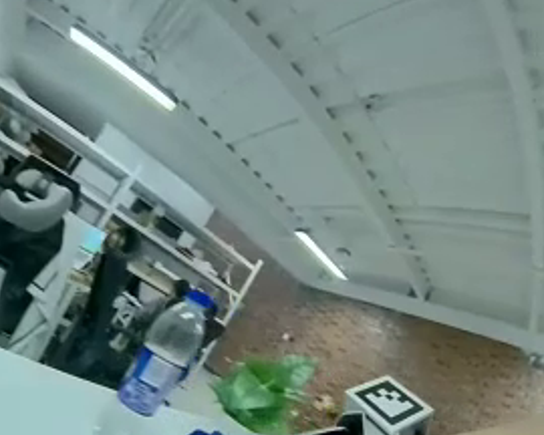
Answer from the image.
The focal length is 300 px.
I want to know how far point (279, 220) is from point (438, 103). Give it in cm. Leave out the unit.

273.8

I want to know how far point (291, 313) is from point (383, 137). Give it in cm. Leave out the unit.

352.1

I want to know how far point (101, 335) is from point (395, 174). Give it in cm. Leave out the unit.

275.2

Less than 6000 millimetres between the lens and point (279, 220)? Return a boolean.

true

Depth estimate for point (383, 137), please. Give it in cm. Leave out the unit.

264.3

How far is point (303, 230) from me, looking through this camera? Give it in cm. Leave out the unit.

391.6

